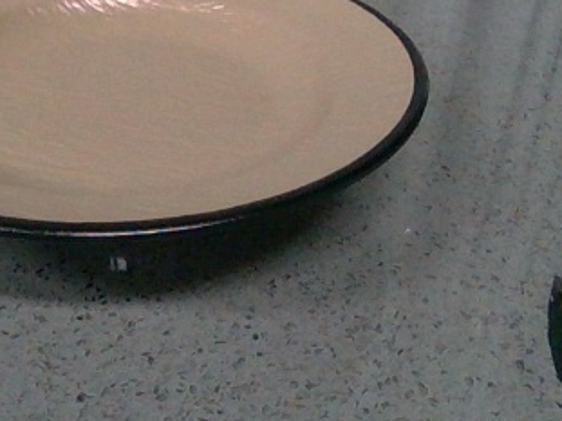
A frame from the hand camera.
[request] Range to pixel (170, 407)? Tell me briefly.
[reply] About 19.5 centimeters from the camera.
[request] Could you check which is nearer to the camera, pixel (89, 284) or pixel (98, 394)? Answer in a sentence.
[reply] Pixel (98, 394) is closer to the camera.
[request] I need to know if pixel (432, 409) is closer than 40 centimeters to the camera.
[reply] Yes
